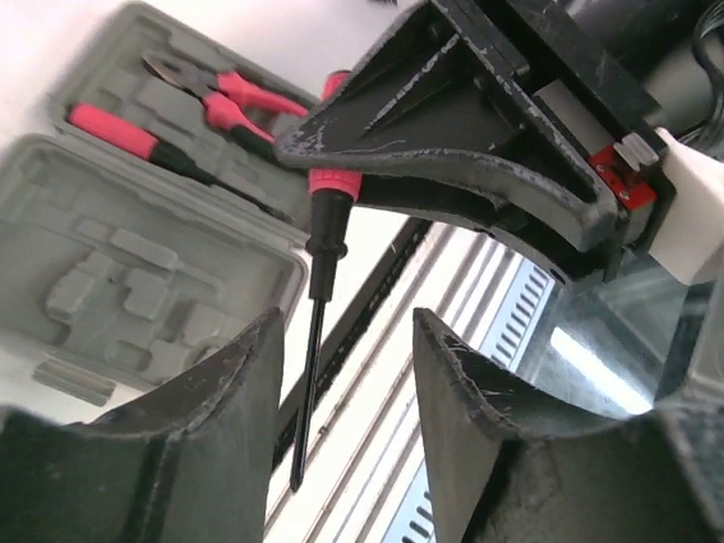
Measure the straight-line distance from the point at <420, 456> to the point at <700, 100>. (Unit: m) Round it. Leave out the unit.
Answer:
0.29
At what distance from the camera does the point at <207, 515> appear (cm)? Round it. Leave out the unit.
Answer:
7
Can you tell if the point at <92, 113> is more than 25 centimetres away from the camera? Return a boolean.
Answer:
true
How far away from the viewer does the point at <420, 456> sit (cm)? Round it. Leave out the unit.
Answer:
37
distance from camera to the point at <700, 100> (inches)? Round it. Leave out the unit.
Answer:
6
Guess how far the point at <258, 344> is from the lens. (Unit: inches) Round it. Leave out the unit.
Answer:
4
